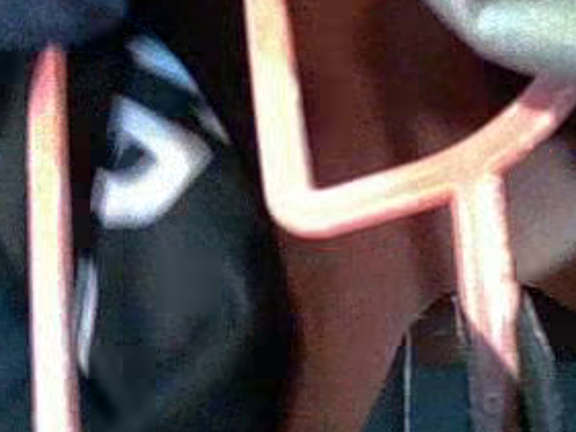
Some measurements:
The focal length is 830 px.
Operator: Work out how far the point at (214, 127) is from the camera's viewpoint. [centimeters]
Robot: 19 cm.
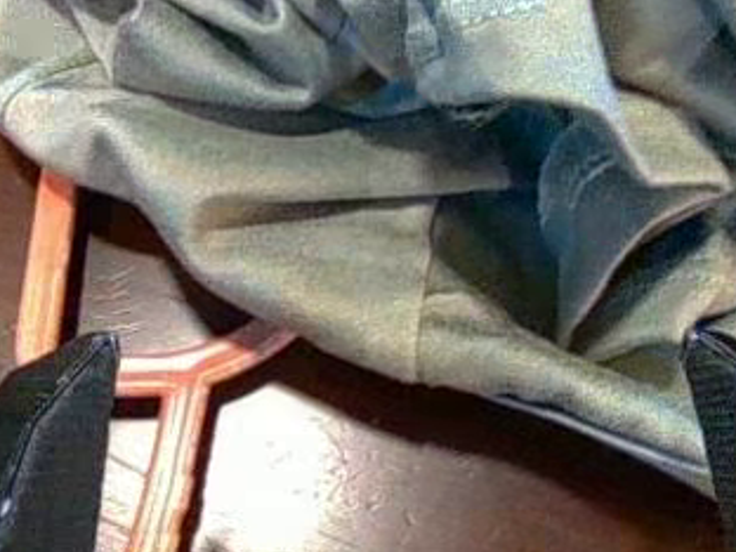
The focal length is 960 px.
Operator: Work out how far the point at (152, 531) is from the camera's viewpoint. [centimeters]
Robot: 16 cm.
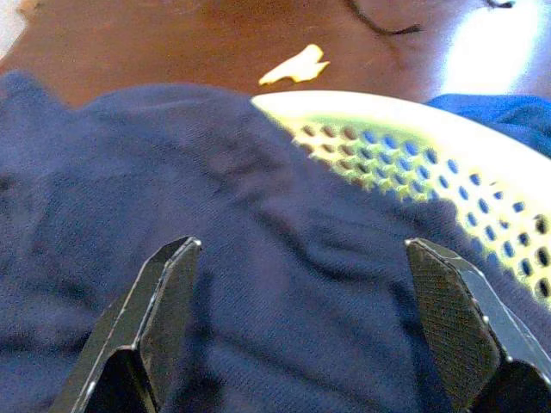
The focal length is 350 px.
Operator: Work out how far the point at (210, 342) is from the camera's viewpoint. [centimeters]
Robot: 11 cm.
